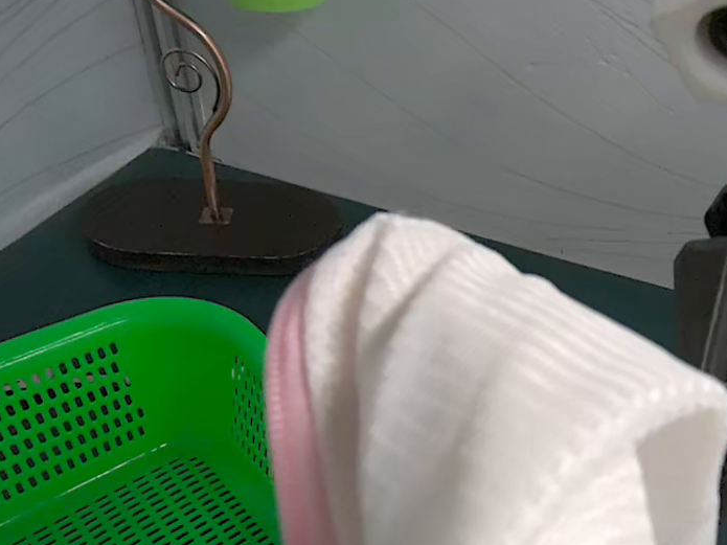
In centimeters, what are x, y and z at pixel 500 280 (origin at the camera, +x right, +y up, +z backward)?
(2.0, -0.1, -10.1)

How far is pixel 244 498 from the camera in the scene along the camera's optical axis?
504 millimetres

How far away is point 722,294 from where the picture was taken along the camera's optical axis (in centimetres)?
16.3

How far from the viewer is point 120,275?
2.335 ft

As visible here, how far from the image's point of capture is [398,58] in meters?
0.760

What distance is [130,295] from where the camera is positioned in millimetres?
694

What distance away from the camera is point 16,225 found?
770 mm

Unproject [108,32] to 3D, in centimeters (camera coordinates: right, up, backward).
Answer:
(-22.5, 20.8, -84.1)

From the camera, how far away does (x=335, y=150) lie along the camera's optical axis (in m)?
0.849

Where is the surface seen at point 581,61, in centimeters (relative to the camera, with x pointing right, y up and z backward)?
(20.5, 18.6, -66.6)

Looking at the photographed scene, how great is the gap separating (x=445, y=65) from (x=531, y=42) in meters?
0.093

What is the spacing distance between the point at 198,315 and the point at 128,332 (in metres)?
0.041

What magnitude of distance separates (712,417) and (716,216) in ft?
0.407

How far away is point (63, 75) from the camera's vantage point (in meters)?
0.804

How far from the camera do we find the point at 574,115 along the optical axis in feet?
2.271
